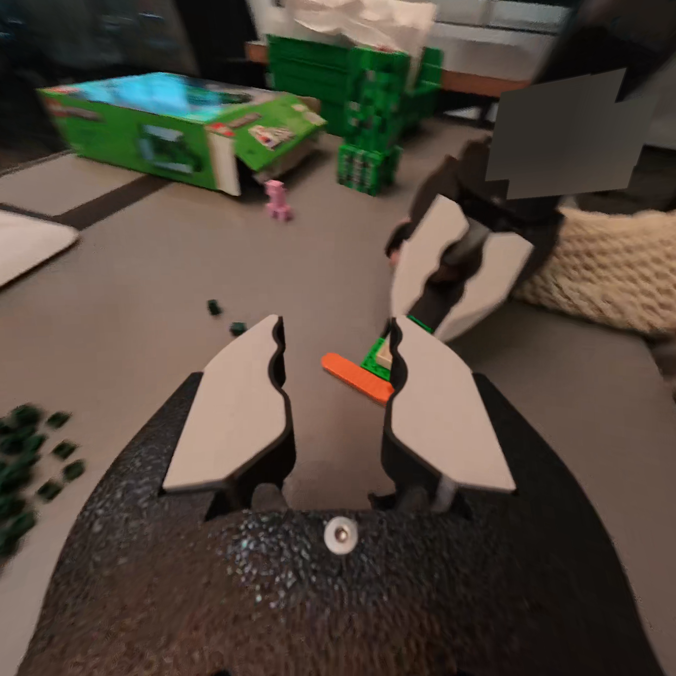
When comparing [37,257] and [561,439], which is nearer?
[561,439]

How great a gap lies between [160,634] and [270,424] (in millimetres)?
40

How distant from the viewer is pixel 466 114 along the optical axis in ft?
2.417

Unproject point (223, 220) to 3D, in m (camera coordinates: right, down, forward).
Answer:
(-0.137, -0.141, 0.339)

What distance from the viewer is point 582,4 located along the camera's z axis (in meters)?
0.113

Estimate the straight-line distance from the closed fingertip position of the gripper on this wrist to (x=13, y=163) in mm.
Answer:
3019

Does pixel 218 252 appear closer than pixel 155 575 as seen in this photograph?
No

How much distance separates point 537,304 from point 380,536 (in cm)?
29.6

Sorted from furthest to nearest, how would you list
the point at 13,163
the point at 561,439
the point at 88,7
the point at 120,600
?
the point at 88,7 → the point at 13,163 → the point at 561,439 → the point at 120,600

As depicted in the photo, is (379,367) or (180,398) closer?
(180,398)

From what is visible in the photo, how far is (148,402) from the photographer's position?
18.6 centimetres

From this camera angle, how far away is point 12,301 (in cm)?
23.4

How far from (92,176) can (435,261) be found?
19.11 inches

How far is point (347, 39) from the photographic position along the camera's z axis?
1.494 ft

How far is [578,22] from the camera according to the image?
0.381 feet

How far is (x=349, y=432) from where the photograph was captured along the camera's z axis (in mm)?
182

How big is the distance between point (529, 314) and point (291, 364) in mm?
225

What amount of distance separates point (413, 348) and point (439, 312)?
15.8cm

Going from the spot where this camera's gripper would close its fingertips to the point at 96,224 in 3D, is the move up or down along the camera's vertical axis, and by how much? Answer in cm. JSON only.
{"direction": "up", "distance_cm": 11.6}

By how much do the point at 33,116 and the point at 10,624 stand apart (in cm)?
349.4

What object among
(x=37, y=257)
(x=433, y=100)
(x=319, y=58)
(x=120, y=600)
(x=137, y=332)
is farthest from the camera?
(x=433, y=100)

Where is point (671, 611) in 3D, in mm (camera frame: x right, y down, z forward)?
(159, 130, 135)

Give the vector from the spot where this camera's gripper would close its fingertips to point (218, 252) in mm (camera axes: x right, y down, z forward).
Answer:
(-125, -80, 152)

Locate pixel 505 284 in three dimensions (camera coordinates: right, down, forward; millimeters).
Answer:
(103, -33, 174)

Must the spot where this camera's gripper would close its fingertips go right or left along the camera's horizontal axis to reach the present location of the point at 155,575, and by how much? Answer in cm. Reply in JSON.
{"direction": "left", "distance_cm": 2.9}

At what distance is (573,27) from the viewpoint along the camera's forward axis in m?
0.119

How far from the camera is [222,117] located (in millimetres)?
349
